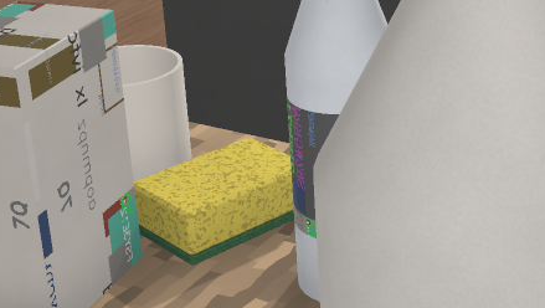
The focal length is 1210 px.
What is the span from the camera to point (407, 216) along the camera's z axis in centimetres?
25.6

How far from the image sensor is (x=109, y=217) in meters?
0.689

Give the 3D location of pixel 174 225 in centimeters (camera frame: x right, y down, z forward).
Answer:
(-5.8, 4.2, 71.7)

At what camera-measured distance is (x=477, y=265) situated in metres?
0.250

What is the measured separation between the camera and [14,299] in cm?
65.5

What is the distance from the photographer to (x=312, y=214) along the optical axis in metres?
0.650

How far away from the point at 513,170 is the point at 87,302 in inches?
18.20

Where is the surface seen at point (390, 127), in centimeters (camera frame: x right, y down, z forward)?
(2.6, -0.6, 26.2)

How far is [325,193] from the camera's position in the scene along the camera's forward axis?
10.90 inches

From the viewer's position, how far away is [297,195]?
0.657 metres

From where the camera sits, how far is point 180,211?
2.323 feet

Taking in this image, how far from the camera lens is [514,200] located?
249 mm

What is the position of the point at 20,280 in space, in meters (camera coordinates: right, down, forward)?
(-0.132, 0.066, 0.646)
